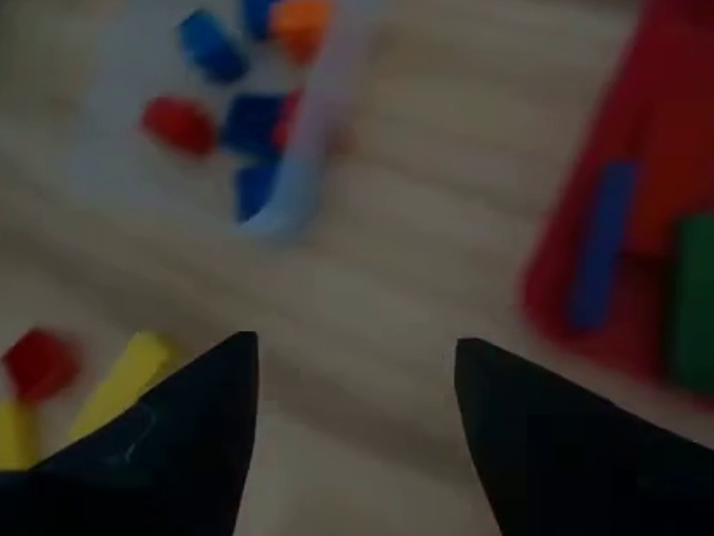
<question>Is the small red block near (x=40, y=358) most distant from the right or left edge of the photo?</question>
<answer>Right.</answer>
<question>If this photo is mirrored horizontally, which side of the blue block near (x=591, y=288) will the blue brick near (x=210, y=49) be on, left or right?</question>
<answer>Right.</answer>
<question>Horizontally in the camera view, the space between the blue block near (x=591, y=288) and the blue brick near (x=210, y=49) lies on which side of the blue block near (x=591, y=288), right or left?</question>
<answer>Left.</answer>
